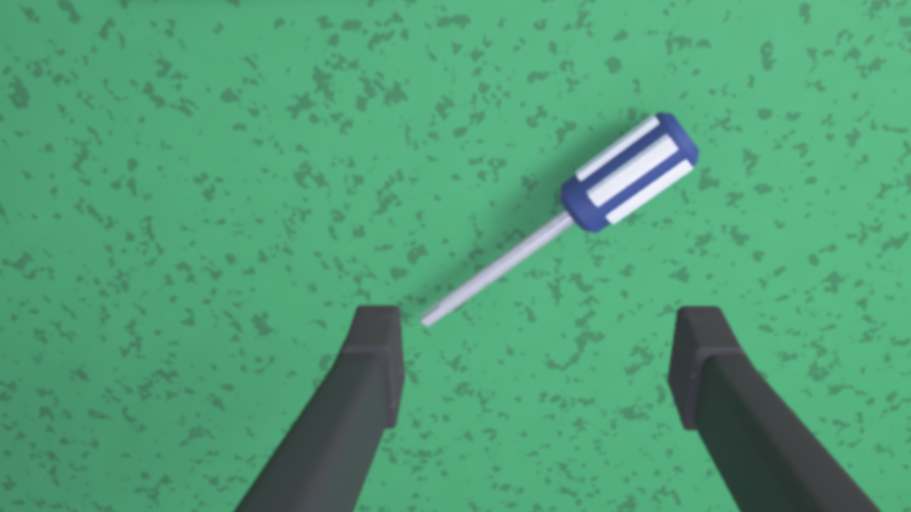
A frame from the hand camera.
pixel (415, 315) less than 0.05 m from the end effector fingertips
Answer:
No.
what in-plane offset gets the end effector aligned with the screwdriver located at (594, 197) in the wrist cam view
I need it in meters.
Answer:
right: 0.022; up: 0.010
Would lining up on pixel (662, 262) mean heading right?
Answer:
Yes.
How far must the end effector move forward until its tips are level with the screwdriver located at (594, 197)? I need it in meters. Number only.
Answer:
0.070
